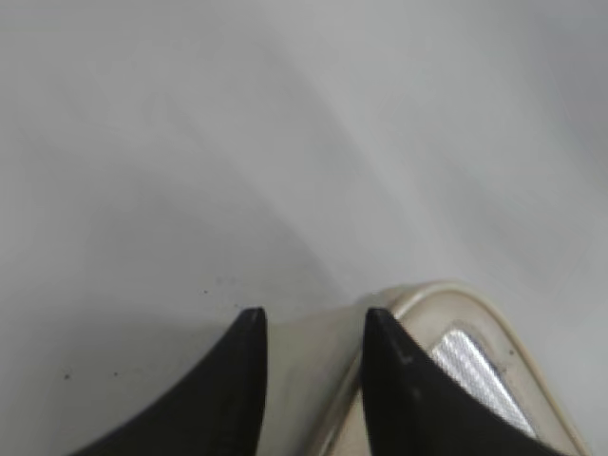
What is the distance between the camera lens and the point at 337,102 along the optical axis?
0.32 meters

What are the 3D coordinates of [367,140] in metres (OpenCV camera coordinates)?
(0.043, -0.050, 0.320)

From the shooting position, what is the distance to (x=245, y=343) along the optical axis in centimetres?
9.7

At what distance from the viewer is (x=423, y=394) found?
0.08m

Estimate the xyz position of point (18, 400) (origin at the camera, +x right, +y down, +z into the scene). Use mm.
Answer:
(-122, 80, 201)

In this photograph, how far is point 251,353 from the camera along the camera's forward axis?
0.315ft

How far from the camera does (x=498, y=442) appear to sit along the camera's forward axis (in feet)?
0.21

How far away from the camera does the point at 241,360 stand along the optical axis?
90mm

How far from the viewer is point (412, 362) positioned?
90 millimetres

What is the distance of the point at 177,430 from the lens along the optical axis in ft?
0.22

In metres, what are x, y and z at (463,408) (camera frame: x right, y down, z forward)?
(0.025, 0.031, 0.075)

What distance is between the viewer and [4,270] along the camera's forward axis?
211mm
